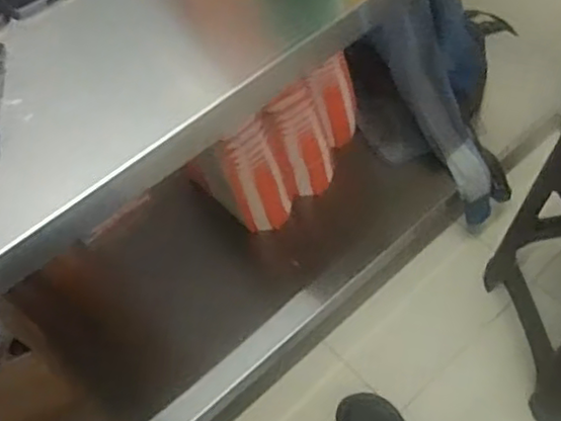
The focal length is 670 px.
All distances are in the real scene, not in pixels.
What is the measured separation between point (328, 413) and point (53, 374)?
49.6 cm

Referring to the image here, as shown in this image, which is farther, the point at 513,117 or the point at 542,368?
the point at 513,117

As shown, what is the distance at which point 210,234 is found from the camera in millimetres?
1313

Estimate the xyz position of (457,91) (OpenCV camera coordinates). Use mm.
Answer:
(342, -229, 1282)

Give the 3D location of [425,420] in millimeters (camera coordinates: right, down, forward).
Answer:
(277, 400, 1250)

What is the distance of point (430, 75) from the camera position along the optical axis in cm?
127.2

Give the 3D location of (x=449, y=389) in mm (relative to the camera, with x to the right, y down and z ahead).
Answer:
(324, 344, 1261)

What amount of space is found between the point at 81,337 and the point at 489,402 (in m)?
0.80

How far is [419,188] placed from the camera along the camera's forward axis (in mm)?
1272

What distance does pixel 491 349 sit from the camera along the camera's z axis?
1.26 meters

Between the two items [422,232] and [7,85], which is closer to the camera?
[7,85]

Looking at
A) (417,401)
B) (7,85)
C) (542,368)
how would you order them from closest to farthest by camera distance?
(7,85) < (542,368) < (417,401)

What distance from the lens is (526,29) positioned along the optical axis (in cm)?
201.2

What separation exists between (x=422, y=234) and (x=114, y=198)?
2.707 ft

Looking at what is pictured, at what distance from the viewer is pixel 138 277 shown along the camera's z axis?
1336mm

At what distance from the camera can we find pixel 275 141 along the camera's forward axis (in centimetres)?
118.9

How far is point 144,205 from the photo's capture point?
4.406 feet

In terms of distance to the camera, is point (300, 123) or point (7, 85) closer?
point (7, 85)

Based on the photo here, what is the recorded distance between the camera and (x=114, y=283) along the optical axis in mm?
1342

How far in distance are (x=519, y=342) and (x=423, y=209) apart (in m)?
0.32

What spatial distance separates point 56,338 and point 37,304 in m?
0.08

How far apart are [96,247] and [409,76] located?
0.69m

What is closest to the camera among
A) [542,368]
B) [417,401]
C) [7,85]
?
[7,85]
